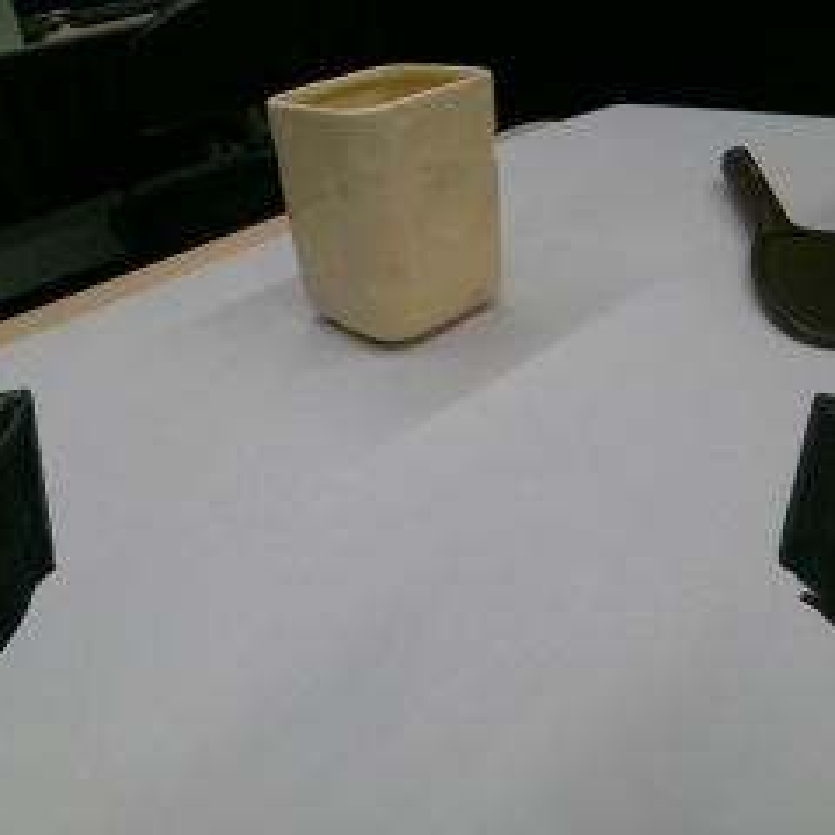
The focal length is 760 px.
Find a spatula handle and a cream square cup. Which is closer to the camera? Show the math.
Spatula handle: at (739, 165), depth: about 44.8 cm
Cream square cup: at (384, 130), depth: about 30.5 cm
Depths: 30.5 < 44.8
Answer: cream square cup
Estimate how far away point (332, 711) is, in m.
0.201
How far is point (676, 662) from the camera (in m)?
0.198
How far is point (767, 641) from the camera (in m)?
0.199
